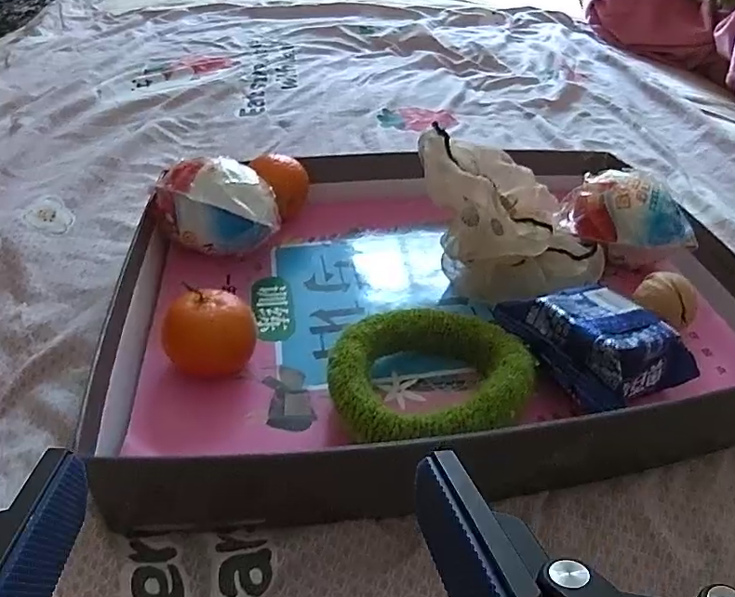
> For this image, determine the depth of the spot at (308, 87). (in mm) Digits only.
527
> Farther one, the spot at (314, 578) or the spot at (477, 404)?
spot at (477, 404)
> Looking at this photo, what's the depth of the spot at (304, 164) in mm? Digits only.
341
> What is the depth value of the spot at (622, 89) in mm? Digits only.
602
